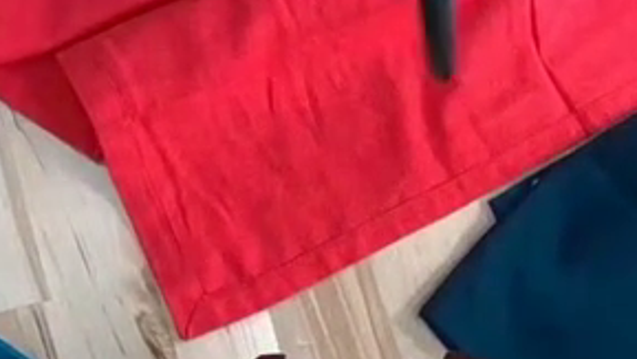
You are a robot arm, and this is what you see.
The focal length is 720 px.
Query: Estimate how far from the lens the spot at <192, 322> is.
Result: 303 millimeters
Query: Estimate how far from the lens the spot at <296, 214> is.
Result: 325 millimeters
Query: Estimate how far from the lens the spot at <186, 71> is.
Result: 318 millimeters
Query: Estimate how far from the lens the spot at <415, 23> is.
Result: 354 millimeters
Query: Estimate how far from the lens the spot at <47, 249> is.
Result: 298 millimeters
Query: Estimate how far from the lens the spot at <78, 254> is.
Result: 300 millimeters
